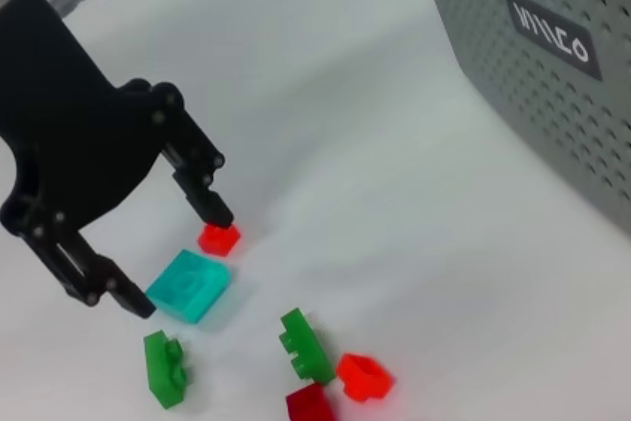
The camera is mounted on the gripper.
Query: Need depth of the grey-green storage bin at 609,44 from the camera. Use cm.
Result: About 28.2 centimeters from the camera.
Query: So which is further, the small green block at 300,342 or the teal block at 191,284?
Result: That would be the teal block.
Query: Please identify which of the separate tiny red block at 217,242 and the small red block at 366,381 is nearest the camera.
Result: The small red block, it seems.
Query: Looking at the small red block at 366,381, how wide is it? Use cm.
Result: About 2.1 centimeters, judging by the image.
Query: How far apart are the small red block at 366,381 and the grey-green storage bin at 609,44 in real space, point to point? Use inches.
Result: roughly 6.2 inches
